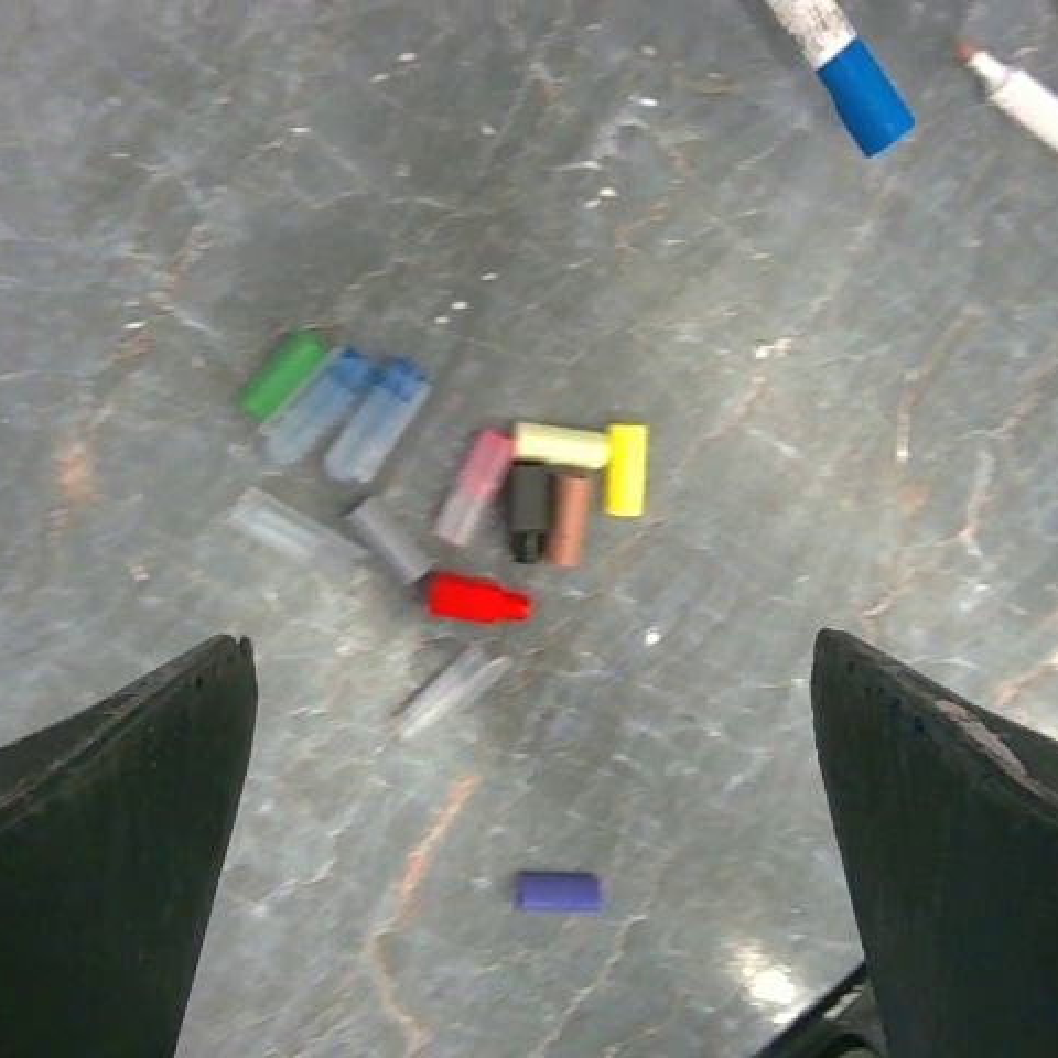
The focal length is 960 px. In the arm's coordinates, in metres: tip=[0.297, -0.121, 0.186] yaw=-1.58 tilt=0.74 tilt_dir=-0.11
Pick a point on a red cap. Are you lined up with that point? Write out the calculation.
Red cap: pixel (466, 600)
Going straight down, the gripper lands at: (488, 516)
Error right in the picture ≈ -0.008 m
Error up in the picture ≈ -0.028 m
Picture right, in the arm's axes = (cos(yaw), sin(yaw)) = (cos(-1.58), sin(-1.58)) = (-0.009, -1.000)
Picture up, in the arm's axes = (-sin(yaw), cos(yaw)) = (1.000, -0.009)
Move = error right * picture right + error up * picture up = -0.008 * (-0.009, -1.000) + (-0.028) * (1.000, -0.009) = (-0.028, 0.008) m
Goal = tip + move = (0.297, -0.121) + (-0.028, 0.008) = (0.269, -0.113) m
Distance to move = sqrt((-0.028)^2 + 0.008^2) = 0.029 m
Lined up (within 0.02 m)? 0.029 >= 0.02, so no
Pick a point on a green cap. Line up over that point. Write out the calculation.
Green cap: pixel (296, 362)
Going straight down, the gripper lands at: (488, 516)
Error right in the picture ≈ -0.058 m
Error up in the picture ≈ 0.050 m
Picture right, in the arm's axes = (cos(yaw), sin(yaw)) = (cos(-1.58), sin(-1.58)) = (-0.009, -1.000)
Picture up, in the arm's axes = (-sin(yaw), cos(yaw)) = (1.000, -0.009)
Move = error right * picture right + error up * picture up = -0.058 * (-0.009, -1.000) + 0.050 * (1.000, -0.009) = (0.051, 0.058) m
Goal = tip + move = (0.297, -0.121) + (0.051, 0.058) = (0.348, -0.063) m
Distance to move = sqrt(0.051^2 + 0.058^2) = 0.077 m
Already lined up (within 0.02 m)? 0.077 >= 0.02, so no
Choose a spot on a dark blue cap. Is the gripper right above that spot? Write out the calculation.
Dark blue cap: pixel (549, 891)
Going straight down, the gripper lands at: (488, 516)
Error right in the picture ≈ 0.020 m
Error up in the picture ≈ -0.138 m
Picture right, in the arm's axes = (cos(yaw), sin(yaw)) = (cos(-1.58), sin(-1.58)) = (-0.009, -1.000)
Picture up, in the arm's axes = (-sin(yaw), cos(yaw)) = (1.000, -0.009)
Move = error right * picture right + error up * picture up = 0.020 * (-0.009, -1.000) + (-0.138) * (1.000, -0.009) = (-0.138, -0.019) m
Goal = tip + move = (0.297, -0.121) + (-0.138, -0.019) = (0.159, -0.140) m
Distance to move = sqrt((-0.138)^2 + (-0.019)^2) = 0.139 m
Lined up (within 0.02 m)? 0.139 >= 0.02, so no
